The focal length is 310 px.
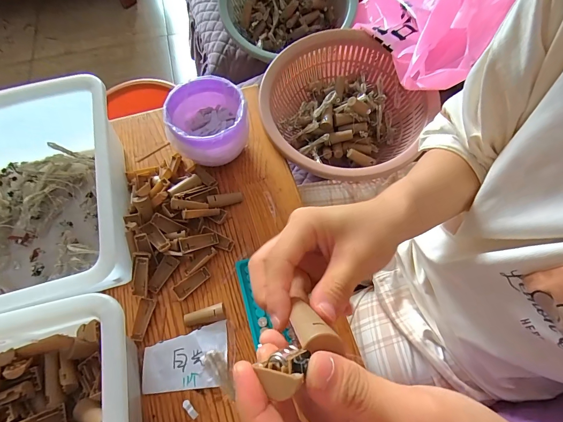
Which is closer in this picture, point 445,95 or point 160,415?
point 160,415

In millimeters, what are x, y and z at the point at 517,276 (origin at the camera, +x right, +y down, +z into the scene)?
(199, 55, 263)

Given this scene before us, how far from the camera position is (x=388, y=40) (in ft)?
1.66

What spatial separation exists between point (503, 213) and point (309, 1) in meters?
0.60

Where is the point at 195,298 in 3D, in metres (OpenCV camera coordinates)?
(-0.112, 0.112, 0.402)

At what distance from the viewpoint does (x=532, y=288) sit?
246 millimetres

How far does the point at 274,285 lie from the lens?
17.1 cm

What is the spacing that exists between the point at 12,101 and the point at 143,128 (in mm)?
164

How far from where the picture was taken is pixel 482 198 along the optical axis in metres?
0.29

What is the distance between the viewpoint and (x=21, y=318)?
275 mm

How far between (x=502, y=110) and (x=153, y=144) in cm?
45.7

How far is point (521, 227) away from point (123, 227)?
43.0 centimetres

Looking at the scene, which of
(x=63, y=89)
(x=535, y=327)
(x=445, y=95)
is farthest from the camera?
(x=445, y=95)

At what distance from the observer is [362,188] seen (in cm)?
49.4

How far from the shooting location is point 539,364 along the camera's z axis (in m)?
0.29

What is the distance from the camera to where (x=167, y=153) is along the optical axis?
19.52 inches

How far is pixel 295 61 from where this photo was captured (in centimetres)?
56.6

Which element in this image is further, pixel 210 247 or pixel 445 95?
pixel 445 95

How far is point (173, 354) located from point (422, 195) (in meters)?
0.33

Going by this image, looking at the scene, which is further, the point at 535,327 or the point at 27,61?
the point at 27,61

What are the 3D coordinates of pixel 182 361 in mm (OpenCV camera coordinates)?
(-119, 179, 372)

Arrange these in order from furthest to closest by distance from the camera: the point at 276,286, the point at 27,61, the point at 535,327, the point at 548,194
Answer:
the point at 27,61 > the point at 535,327 > the point at 548,194 > the point at 276,286

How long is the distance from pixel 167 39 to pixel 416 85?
1254 millimetres
